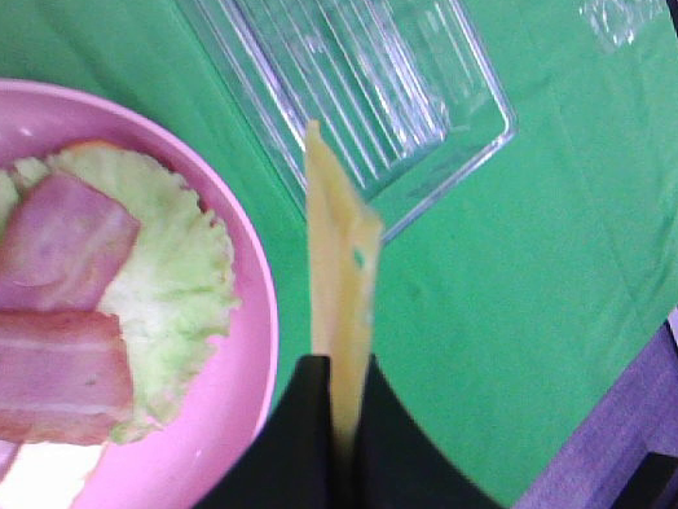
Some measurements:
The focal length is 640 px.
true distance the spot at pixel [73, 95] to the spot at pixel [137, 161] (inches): 1.4
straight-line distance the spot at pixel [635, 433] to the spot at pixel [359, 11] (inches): 64.2
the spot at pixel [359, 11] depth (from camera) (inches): 14.3
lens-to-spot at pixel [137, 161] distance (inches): 10.2
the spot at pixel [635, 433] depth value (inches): 66.2
